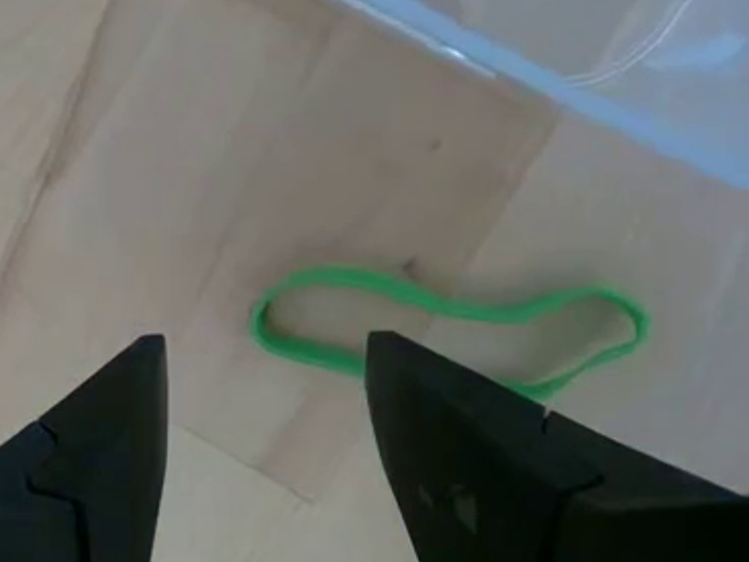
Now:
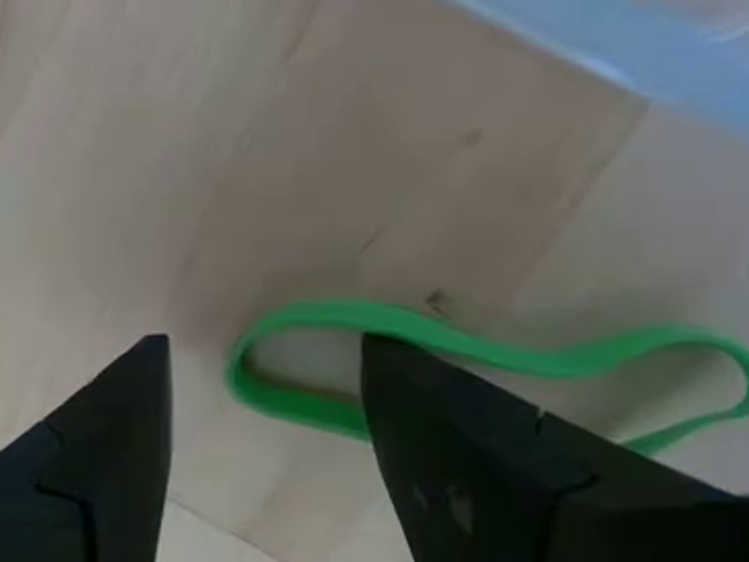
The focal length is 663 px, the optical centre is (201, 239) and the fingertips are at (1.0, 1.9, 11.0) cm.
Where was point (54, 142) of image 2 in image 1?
[123, 151]
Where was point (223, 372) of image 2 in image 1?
[246, 324]
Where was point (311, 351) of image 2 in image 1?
[318, 304]
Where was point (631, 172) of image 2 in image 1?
[548, 170]
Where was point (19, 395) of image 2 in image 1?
[82, 349]
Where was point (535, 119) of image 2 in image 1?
[479, 133]
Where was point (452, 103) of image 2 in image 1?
[418, 121]
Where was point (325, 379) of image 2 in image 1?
[326, 329]
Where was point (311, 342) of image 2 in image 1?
[317, 298]
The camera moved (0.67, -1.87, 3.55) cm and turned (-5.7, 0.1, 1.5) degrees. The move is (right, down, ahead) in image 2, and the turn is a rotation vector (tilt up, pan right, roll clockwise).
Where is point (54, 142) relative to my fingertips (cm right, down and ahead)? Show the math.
Match in image 1: (123, 151)
Lens distortion: small
Without the rotation = (123, 151) rotated by (5.7, -0.1, -1.5) degrees = (117, 85)
Parallax in x = 117 - 54 = 63 px
Pixels from centre = 117 - 201 = -84 px
Depth = (focal length · move right - pixels from centre · move ahead) / parallax = (663 · 0.67 - (-84) · 3.55) / 63 = (444.21 - (-298.2)) / 63 = 742.41 / 63 = 11.8 cm
Right of the camera = (x - centre x) · depth / focal length = (54 - 201) · 11.8 / 663 = -2.6 cm
Down from the camera = (y - centre y) · depth / focal length = (142 - 239) · 11.8 / 663 = -1.7 cm
From the fingertips = (right, down, depth) - fingertips = (-2.6, -1.7, 11.8) - (1.0, 1.9, 11.0) = (-3.6, -3.6, 0.8) cm
Is that point where the fingertips would close? no
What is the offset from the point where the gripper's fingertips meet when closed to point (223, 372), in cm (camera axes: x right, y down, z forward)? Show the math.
Match in image 1: (246, 324)
Lens distortion: small
Without the rotation = (246, 324) rotated by (5.7, -0.1, -1.5) degrees = (246, 256)
Parallax in y = 256 - 372 = -116 px
Pixels from centre = 256 - 239 = 17 px
Depth = (focal length · move down - pixels from centre · move ahead) / parallax = (663 · (-1.87) - 17 · 3.55) / (-116) = (-1239.81 - 60.35) / (-116) = -1300.16 / (-116) = 11.2 cm
Right of the camera = (x - centre x) · depth / focal length = (223 - 201) · 11.2 / 663 = 0.4 cm
Down from the camera = (y - centre y) · depth / focal length = (372 - 239) · 11.2 / 663 = 2.2 cm
From the fingertips = (right, down, depth) - fingertips = (0.4, 2.2, 11.2) - (1.0, 1.9, 11.0) = (-0.6, 0.3, 0.2) cm
Is that point where the fingertips would close? yes
